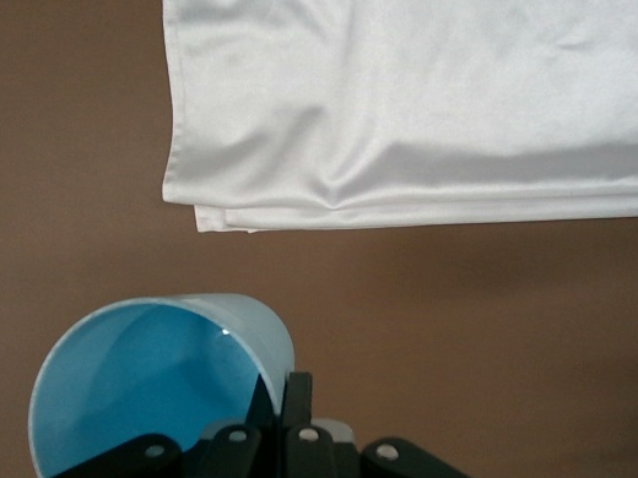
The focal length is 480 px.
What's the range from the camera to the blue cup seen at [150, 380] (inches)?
Maybe 7 in.

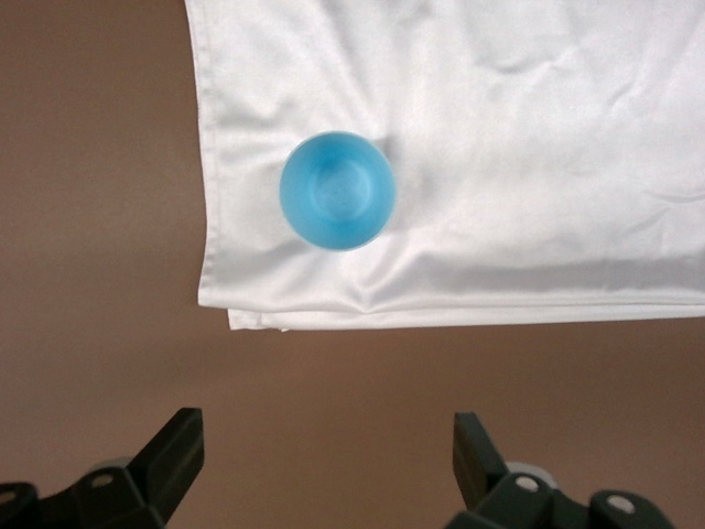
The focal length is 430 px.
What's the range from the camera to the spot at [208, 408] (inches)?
Maybe 16 in.

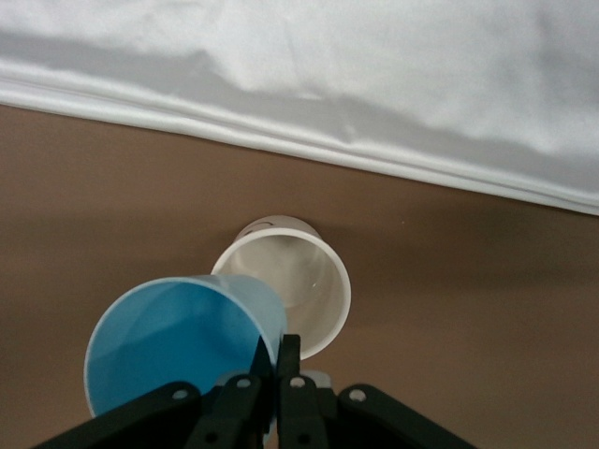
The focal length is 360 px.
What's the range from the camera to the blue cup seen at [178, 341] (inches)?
Maybe 7 in.

